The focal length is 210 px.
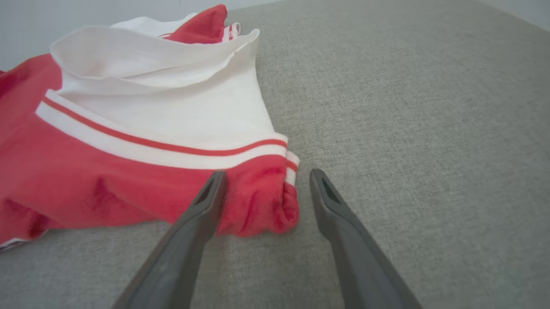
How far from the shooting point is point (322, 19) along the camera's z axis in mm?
204

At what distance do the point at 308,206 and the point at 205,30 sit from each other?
6.51 inches

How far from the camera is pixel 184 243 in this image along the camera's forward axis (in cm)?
6.8

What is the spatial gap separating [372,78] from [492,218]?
0.10 m

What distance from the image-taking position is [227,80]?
151 millimetres

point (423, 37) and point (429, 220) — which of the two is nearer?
point (429, 220)

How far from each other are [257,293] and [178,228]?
1.65 inches

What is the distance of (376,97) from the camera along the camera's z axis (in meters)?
0.13

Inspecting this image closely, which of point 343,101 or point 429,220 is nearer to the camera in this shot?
point 429,220

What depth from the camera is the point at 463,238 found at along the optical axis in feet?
0.28

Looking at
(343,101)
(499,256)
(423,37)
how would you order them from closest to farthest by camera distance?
(499,256)
(343,101)
(423,37)

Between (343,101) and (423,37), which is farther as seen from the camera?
(423,37)

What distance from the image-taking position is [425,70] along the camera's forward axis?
14.3cm

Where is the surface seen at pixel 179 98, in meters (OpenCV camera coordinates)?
(-0.065, -0.037, 0.144)

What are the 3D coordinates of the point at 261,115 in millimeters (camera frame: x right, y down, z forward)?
(-8, -23, 130)

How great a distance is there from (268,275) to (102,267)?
0.08 m

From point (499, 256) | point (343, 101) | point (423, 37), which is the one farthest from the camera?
point (423, 37)

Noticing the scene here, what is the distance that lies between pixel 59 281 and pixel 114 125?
0.278 feet

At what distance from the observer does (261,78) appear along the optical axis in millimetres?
153

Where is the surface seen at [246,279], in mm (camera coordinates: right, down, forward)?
(-12, 52, 86)

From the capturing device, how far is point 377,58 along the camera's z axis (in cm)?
15.5

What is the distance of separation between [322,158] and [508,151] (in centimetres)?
9.6

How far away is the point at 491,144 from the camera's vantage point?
10.6 centimetres
